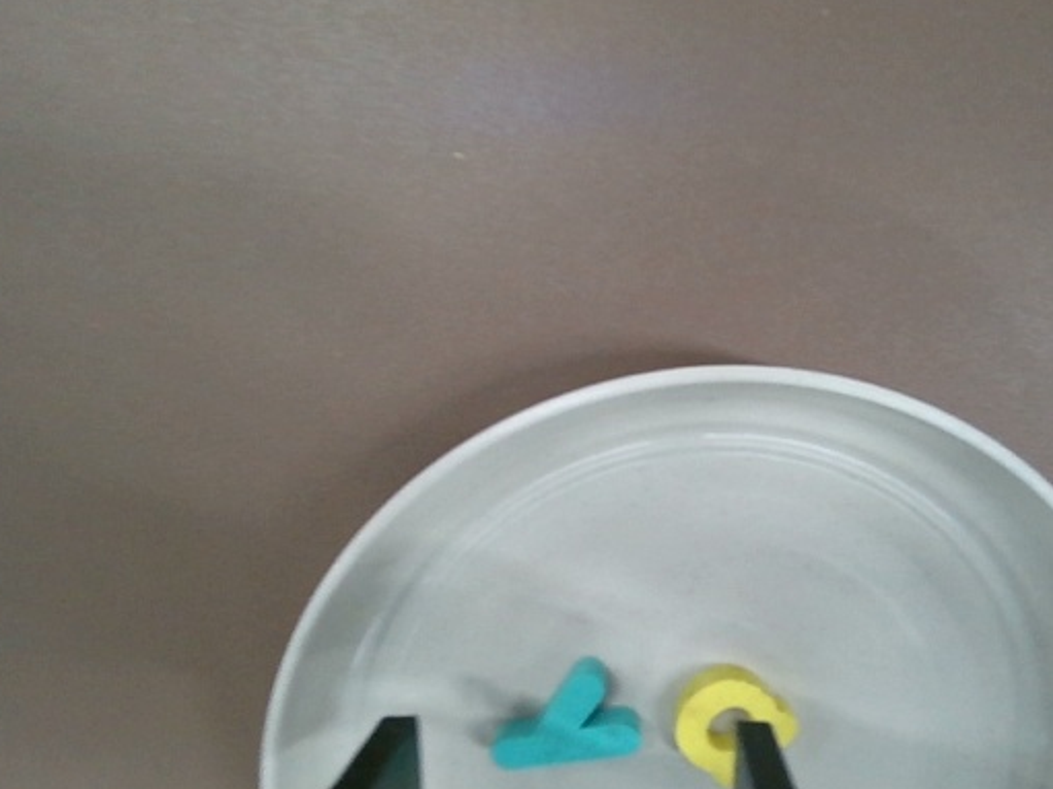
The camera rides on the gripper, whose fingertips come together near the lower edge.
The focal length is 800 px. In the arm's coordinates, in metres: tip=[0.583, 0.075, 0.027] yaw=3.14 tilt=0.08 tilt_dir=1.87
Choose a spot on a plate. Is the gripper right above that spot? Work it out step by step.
Plate: at (796, 526)
Spot straight below the gripper: (584, 709)
Error right in the image ≈ 0.049 m
Error up in the image ≈ 0.042 m
Image right, in the arm's axes = (cos(yaw), sin(yaw)) = (cos(3.14), sin(3.14)) = (-1.000, 0.002)
Image up, in the arm's axes = (-sin(yaw), cos(yaw)) = (-0.002, -1.000)
Move = error right × image right + error up × image up = 0.049 × (-1.000, 0.002) + 0.042 × (-0.002, -1.000) = (-0.049, -0.042) m
New position = tip + move = (0.583, 0.075) + (-0.049, -0.042) = (0.534, 0.033) m
Length of the move = √((-0.049)² + (-0.042)²) = 0.065 m
Lined up (within 0.02 m)? 0.065 ≥ 0.02, so no
